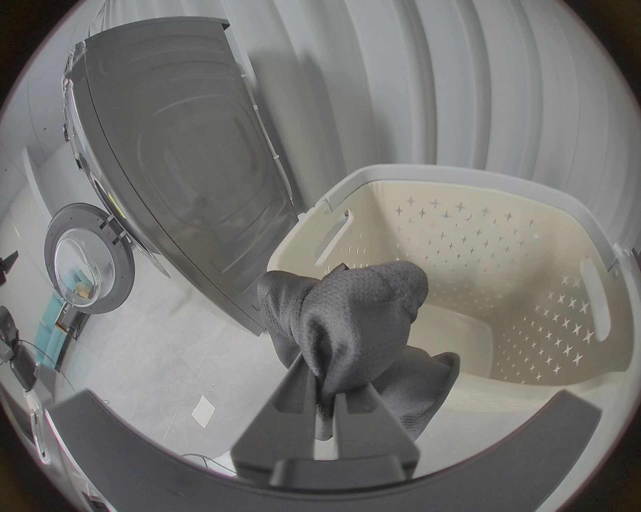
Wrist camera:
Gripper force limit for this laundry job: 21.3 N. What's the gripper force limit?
21.3 N
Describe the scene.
A gripper holds a bunched dark grey cloth in front of a cream plastic laundry basket. A grey front-loading machine with a round door stands to the left on a pale floor. Behind them is a whitish surface with tall vertical folds or ridges.
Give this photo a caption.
A robot gripper holds a dark grey cloth by a cream laundry basket.
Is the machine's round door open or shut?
Open
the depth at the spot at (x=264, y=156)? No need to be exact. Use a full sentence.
The z-distance from the camera to the spot at (x=264, y=156) is 428 millimetres.
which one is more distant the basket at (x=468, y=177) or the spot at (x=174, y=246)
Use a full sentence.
Of the basket at (x=468, y=177) and the spot at (x=174, y=246), the one sitting further away is the spot at (x=174, y=246).
